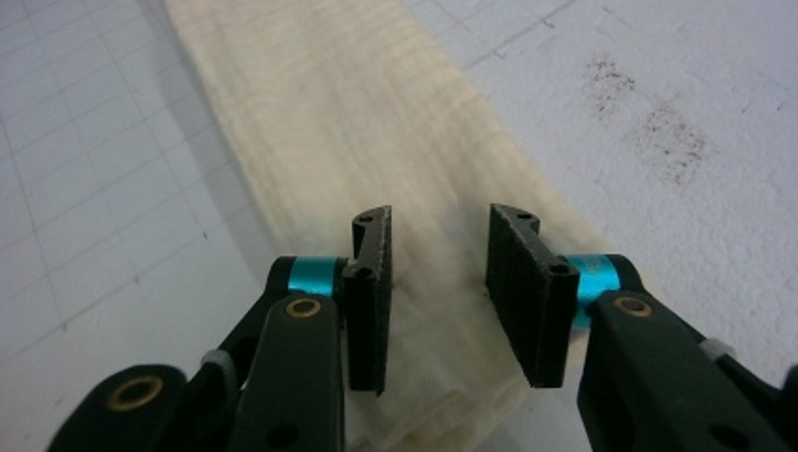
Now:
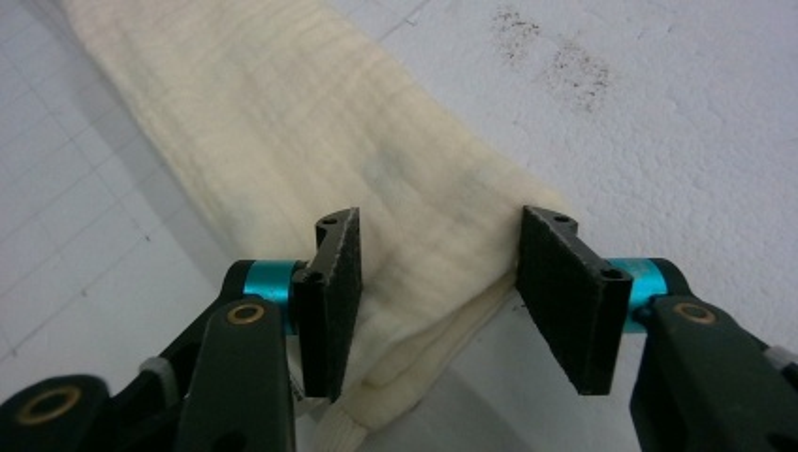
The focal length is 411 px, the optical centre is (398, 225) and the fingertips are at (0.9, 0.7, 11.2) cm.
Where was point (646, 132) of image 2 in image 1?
[738, 217]
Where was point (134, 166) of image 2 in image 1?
[202, 157]
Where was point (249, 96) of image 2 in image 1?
[332, 115]
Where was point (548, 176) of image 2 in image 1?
[625, 245]
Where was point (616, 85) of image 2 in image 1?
[711, 160]
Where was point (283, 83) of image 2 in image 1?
[371, 112]
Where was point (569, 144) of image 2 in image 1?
[652, 215]
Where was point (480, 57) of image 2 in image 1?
[568, 104]
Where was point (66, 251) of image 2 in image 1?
[126, 233]
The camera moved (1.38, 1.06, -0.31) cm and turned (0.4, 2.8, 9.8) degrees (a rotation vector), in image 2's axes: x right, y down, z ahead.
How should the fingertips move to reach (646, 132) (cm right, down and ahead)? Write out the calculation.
Match in image 1: (738, 217)
Lens distortion: small
With the camera's turn undone = (738, 217) rotated by (-0.4, -2.8, -9.8) degrees = (700, 166)
Parallax in x = 700 − 646 = 54 px
Pixels from centre = 700 − 398 = 302 px
Depth = (focal length × move right − pixels from centre × move ahead) ÷ parallax = (411 × 1.38 − 302 × (-0.31)) ÷ 54 = (567.18 − (-93.62)) ÷ 54 = 660.8 ÷ 54 = 12.2 cm
Right of the camera = (x − centre x) × depth ÷ focal length = (646 − 398) × 12.2 ÷ 411 = 7.4 cm
Down from the camera = (y − centre y) × depth ÷ focal length = (132 − 225) × 12.2 ÷ 411 = -2.8 cm
Offset = (right, down, depth) − fingertips = (7.4, -2.8, 12.2) − (0.9, 0.7, 11.2) = (6.5, -3.5, 1.0) cm
If I closed now, would that point be between the fingertips? no
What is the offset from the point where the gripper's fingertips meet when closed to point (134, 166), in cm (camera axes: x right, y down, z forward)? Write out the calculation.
Match in image 1: (202, 157)
Lens distortion: small
With the camera's turn undone = (202, 157) rotated by (-0.4, -2.8, -9.8) degrees = (168, 195)
Parallax in x = 168 − 134 = 34 px
Pixels from centre = 168 − 398 = -230 px
Depth = (focal length × move right − pixels from centre × move ahead) ÷ parallax = (411 × 1.38 − (-230) × (-0.31)) ÷ 34 = (567.18 − 71.3) ÷ 34 = 495.88 ÷ 34 = 14.6 cm
Right of the camera = (x − centre x) × depth ÷ focal length = (134 − 398) × 14.6 ÷ 411 = -9.4 cm
Down from the camera = (y − centre y) × depth ÷ focal length = (166 − 225) × 14.6 ÷ 411 = -2.1 cm
Offset = (right, down, depth) − fingertips = (-9.4, -2.1, 14.6) − (0.9, 0.7, 11.2) = (-10.3, -2.8, 3.4) cm
If I closed now, would that point be between the fingertips? no
